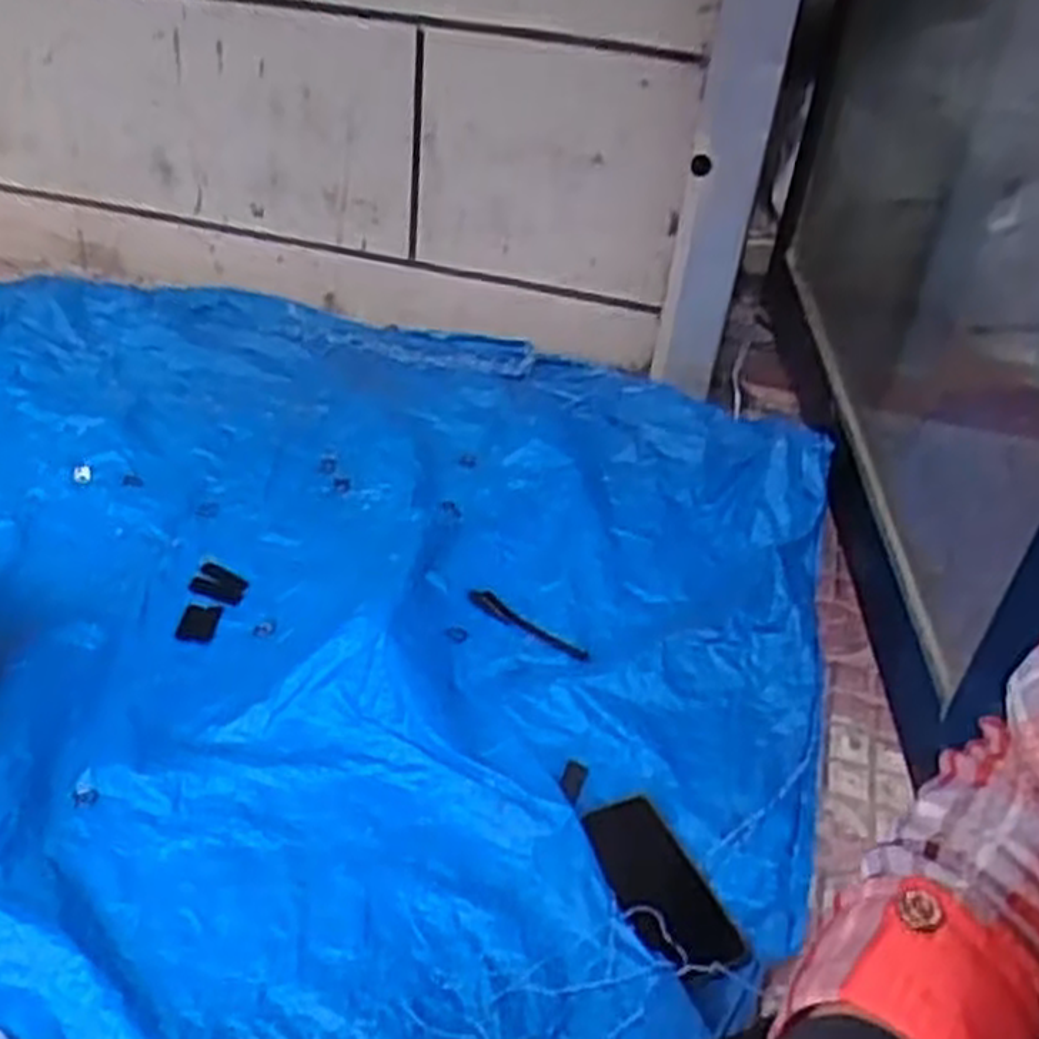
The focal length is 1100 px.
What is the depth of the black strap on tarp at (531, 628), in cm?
110.9
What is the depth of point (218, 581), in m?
1.13
